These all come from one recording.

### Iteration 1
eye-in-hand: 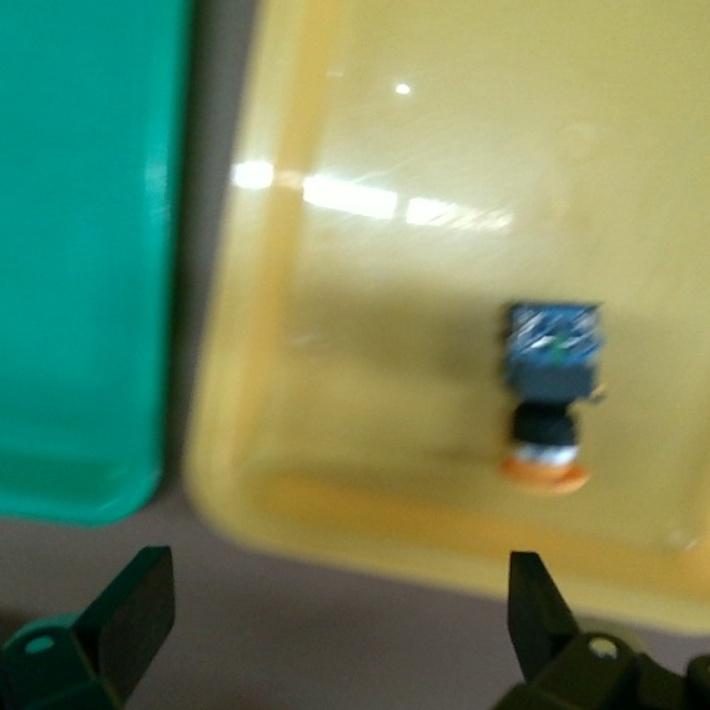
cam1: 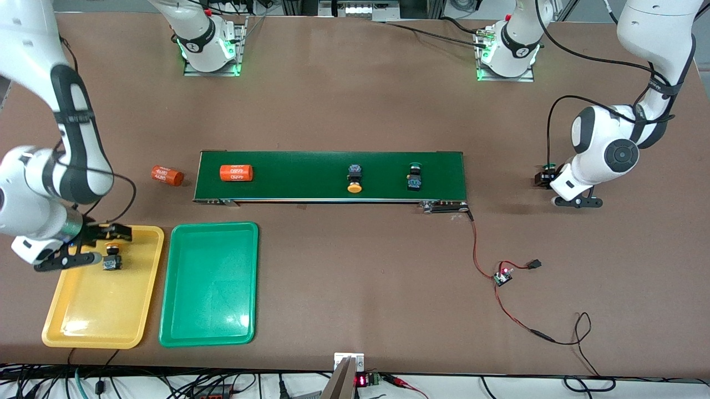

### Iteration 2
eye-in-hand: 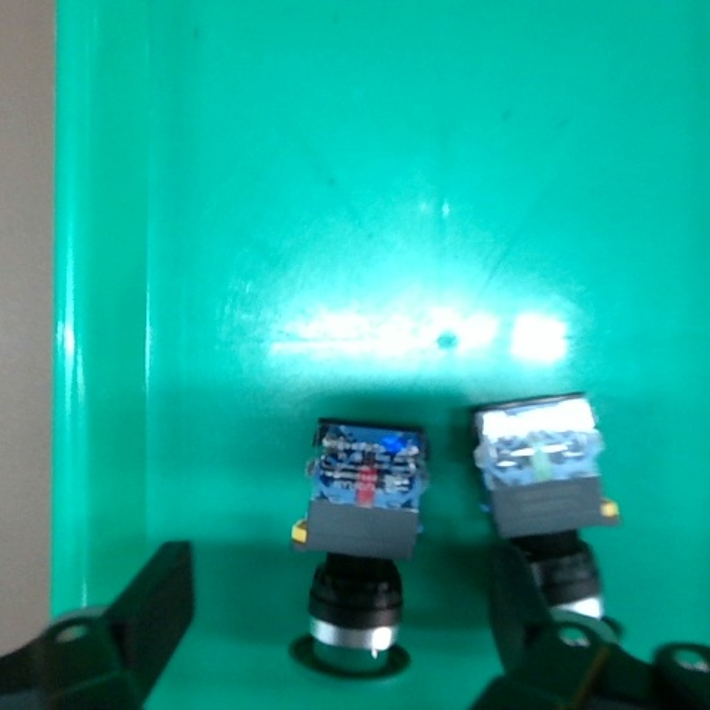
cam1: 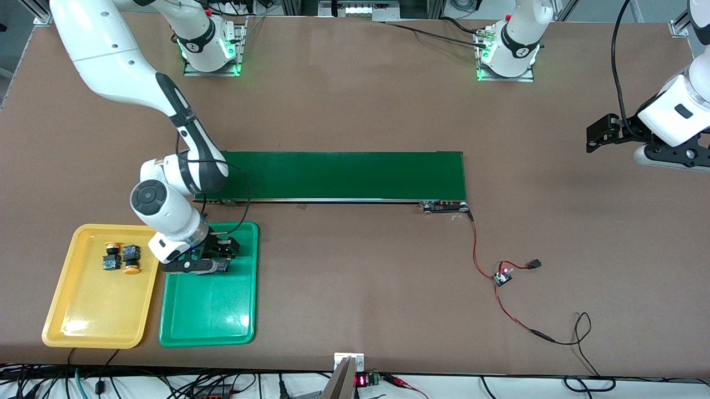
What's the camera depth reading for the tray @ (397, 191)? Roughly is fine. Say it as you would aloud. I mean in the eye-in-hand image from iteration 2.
twenty centimetres
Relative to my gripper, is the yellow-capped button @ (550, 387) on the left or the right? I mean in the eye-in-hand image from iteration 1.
right
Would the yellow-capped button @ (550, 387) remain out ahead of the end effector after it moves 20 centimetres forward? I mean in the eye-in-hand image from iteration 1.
no
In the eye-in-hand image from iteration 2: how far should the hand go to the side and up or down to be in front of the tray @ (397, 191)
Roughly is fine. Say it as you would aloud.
two centimetres right, eleven centimetres up
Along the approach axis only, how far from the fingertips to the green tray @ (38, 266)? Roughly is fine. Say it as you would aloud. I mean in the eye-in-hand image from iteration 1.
ten centimetres
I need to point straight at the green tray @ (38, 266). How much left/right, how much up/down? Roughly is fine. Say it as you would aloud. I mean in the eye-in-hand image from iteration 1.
fourteen centimetres left, nine centimetres up
